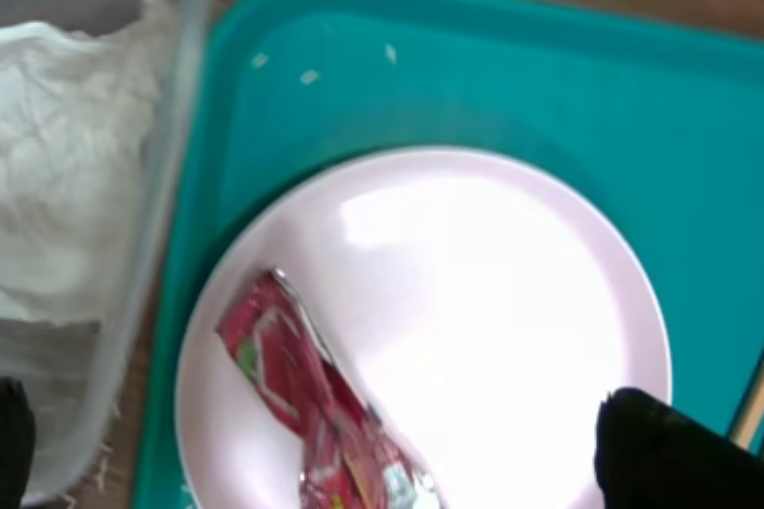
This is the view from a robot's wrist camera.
- Advance the TCP 400 mm along its approach direction: would it remain short of the plate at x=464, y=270?
- no
- Along the hand's own axes, what displacement gets it to the red snack wrapper, in millimetres? Roughly is fine.
- right 20 mm, then down 141 mm, then forward 95 mm
- does the tool need to go right to center on the plate
- yes
- does the gripper need to shift left to line up with the smooth teal plastic serving tray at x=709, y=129
- no
- Looking down the gripper's axis, how far ahead of the tips is the smooth teal plastic serving tray, in millimetres? Roughly is fine.
- 186 mm
